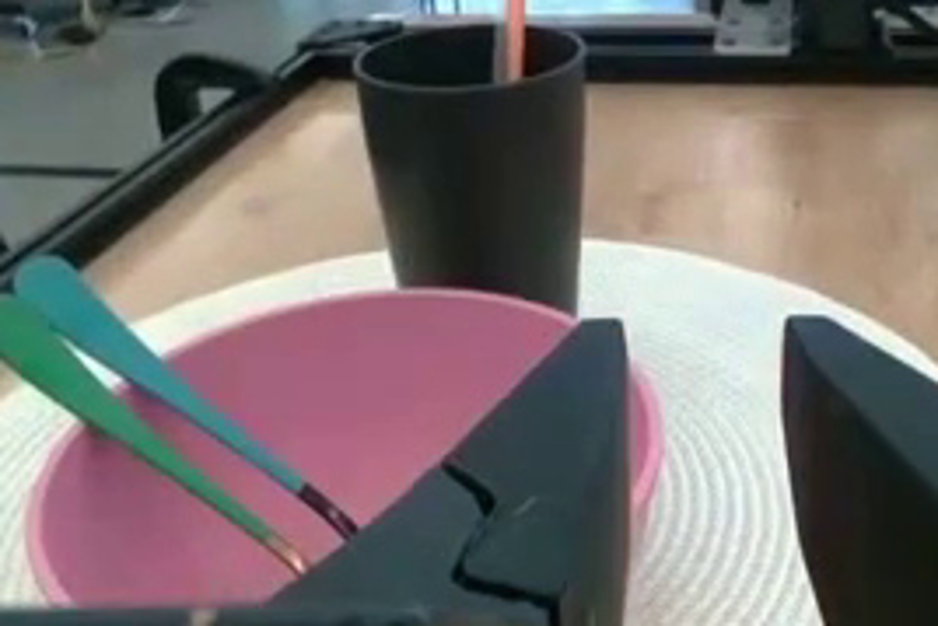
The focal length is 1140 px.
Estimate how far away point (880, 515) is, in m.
0.079
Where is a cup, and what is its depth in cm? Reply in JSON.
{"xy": [467, 134], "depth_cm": 35.7}
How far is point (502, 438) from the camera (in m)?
0.079
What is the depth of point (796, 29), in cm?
79.7
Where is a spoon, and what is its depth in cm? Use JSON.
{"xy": [47, 285], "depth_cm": 30.9}
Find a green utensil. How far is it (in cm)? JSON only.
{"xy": [33, 351], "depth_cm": 29.4}
